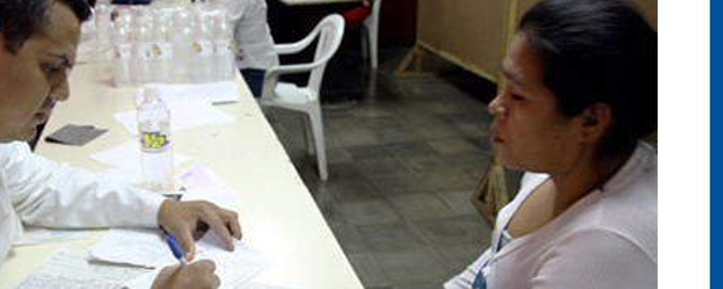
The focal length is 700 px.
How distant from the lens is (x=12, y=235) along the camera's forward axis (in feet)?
4.22

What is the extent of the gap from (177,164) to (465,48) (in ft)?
12.5

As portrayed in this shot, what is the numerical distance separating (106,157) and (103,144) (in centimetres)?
13

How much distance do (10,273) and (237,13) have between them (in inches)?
110

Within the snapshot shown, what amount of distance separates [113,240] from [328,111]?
3798 mm

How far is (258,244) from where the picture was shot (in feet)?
4.57

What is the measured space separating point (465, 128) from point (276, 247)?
3506 millimetres

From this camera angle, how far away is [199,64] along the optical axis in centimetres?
273

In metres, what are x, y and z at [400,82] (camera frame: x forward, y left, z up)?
(6.05, -0.33, 0.52)

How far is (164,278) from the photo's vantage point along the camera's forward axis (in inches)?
42.2

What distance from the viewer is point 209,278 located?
3.55ft

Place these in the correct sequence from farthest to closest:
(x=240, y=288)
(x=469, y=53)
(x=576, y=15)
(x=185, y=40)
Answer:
1. (x=469, y=53)
2. (x=185, y=40)
3. (x=240, y=288)
4. (x=576, y=15)

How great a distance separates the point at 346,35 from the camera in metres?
6.77

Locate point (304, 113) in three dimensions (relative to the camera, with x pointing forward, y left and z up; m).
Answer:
(3.86, 0.31, 0.17)

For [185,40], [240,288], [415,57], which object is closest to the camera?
[240,288]

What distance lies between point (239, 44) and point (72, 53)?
2.81 meters

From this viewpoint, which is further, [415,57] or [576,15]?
[415,57]

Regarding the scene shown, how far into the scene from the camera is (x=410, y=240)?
308cm

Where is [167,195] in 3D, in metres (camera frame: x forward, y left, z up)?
(1.55, 0.44, -0.11)

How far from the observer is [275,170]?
1796mm

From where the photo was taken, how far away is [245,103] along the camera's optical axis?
2.43 m

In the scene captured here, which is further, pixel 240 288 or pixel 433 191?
pixel 433 191

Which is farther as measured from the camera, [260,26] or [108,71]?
[260,26]
